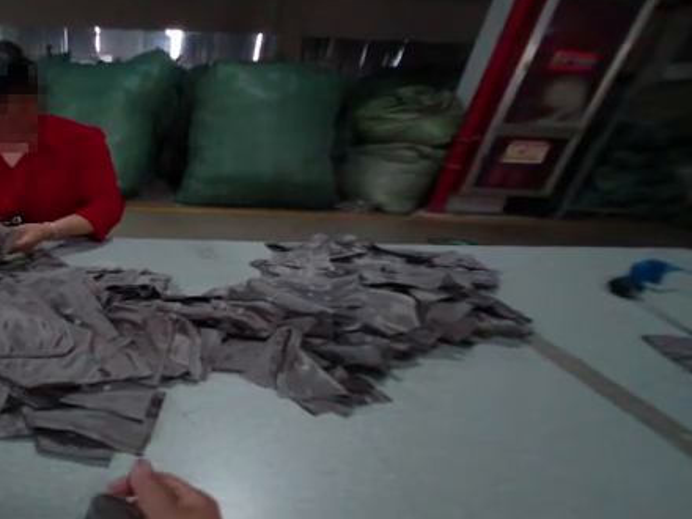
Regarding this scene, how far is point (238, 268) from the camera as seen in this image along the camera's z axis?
1094mm

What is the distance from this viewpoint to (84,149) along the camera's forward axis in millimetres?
1035

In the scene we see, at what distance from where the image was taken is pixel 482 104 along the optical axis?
5.197 m

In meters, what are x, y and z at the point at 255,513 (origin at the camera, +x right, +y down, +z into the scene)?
(-0.077, 0.306, 0.437)

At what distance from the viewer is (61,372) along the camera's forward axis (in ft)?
1.631

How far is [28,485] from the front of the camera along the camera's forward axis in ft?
1.224

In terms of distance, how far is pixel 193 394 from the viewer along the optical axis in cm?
58.1

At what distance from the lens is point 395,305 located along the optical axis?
829mm

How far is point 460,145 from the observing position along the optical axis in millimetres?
5388

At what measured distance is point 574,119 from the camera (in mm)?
5945

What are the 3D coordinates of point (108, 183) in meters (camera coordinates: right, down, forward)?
(-0.548, -0.251, 1.067)

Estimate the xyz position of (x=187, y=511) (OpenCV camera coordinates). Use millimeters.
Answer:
(-93, 213, 289)
